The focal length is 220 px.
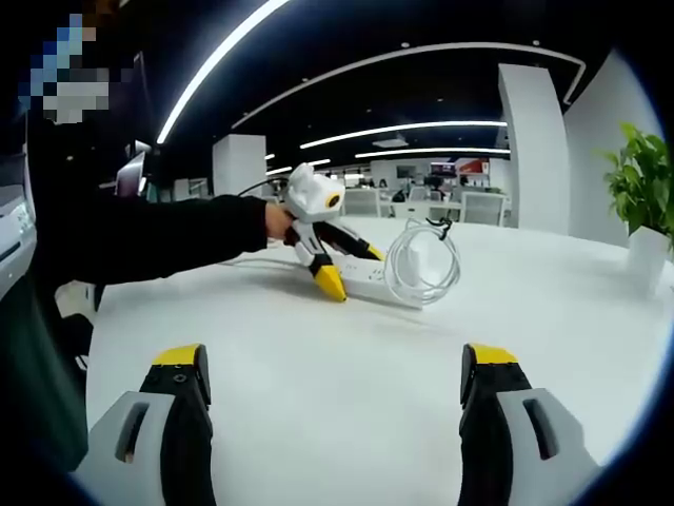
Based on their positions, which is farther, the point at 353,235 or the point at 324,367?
the point at 353,235

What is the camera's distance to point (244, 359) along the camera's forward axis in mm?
174

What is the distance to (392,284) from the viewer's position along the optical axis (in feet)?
0.835

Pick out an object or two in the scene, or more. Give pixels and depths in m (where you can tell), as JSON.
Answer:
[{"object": "strip", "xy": [363, 276], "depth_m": 0.300}, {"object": "cable coil", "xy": [421, 264]}]

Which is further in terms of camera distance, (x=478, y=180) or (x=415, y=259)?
(x=478, y=180)

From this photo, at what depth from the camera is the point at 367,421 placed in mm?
114

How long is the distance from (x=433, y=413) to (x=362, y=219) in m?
0.982

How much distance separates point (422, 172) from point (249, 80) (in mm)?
4273

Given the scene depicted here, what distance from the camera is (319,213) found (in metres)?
0.318

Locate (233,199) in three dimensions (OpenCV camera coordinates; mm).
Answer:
(-162, -84, 322)

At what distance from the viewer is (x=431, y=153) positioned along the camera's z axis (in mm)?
4742

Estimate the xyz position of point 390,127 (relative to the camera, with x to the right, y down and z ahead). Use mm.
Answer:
(1176, -2695, 4150)

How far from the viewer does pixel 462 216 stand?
174.2 cm

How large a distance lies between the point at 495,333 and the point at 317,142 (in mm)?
5539

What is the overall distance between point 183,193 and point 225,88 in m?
3.693

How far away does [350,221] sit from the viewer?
101.7 cm

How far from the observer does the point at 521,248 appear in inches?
18.17

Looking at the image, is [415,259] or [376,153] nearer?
[415,259]
